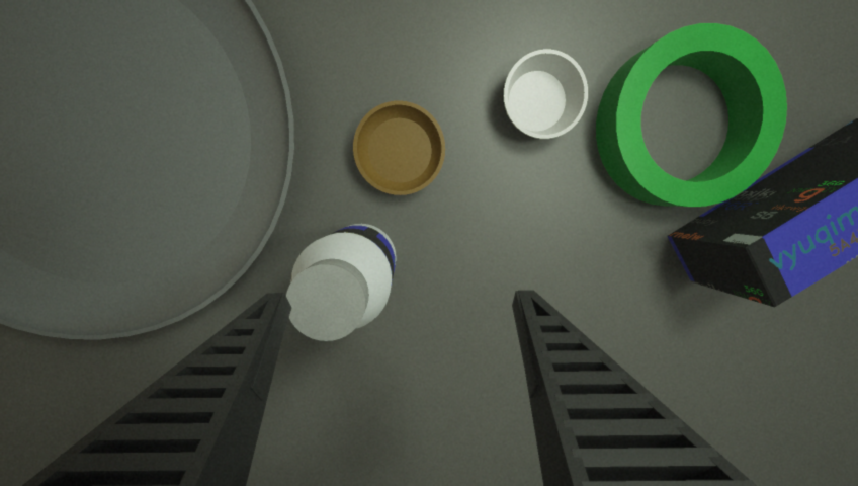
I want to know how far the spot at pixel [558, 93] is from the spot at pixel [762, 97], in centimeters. 12
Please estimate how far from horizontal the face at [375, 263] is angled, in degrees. 64
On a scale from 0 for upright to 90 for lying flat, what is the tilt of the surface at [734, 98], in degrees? 0
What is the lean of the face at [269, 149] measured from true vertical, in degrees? 70
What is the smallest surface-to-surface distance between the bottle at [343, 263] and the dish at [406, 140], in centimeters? 2
